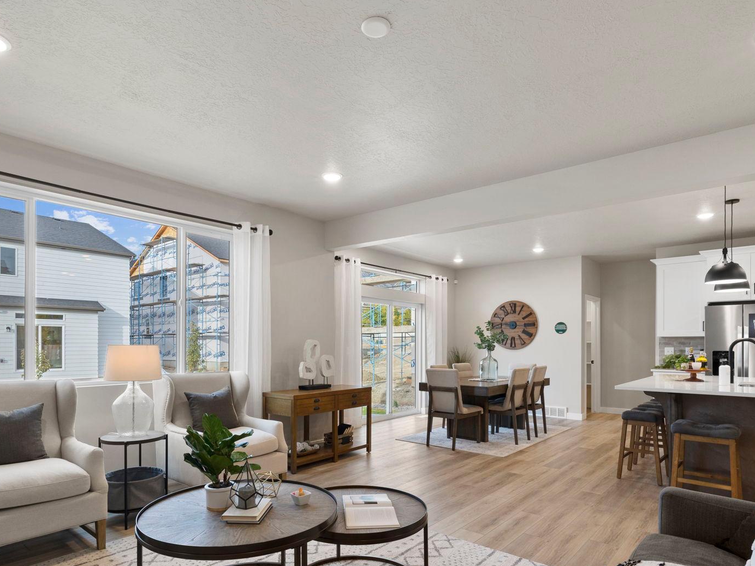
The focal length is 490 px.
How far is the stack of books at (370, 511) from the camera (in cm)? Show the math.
Opposite edges: (344, 511), (395, 509)
Actual span: about 23.1 cm
Span in the image = sqrt((395 - 344)^2 + (511 - 509)^2) = 51 px
Distance from the camera = focal length * actual span / span in the image = 490 * 23.1 / 51 = 221.9 cm
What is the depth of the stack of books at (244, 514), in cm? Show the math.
Opposite edges: (221, 519), (271, 506)
Actual span: about 21.8 cm
Span in the image = sqrt((271 - 221)^2 + (519 - 506)^2) = 52 px
Distance from the camera = focal length * actual span / span in the image = 490 * 21.8 / 52 = 205.4 cm
